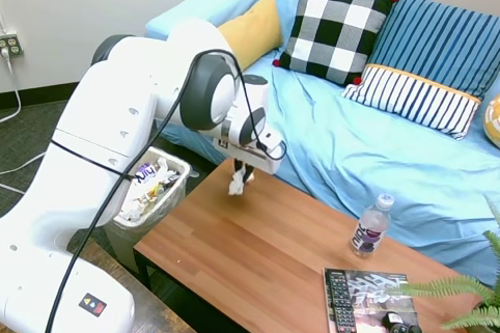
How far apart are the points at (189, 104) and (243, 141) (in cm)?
41.8
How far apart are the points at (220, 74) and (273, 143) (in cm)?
53.2
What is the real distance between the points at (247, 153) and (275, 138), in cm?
9.0
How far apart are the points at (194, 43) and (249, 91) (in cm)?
34.8
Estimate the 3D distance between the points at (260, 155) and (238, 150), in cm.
7.1
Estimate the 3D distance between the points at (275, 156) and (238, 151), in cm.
11.2
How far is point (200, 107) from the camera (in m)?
0.521
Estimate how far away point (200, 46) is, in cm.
60.4
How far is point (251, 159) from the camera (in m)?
1.092
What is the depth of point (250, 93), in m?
0.929
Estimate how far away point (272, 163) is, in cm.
104.7
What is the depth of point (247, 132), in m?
0.910
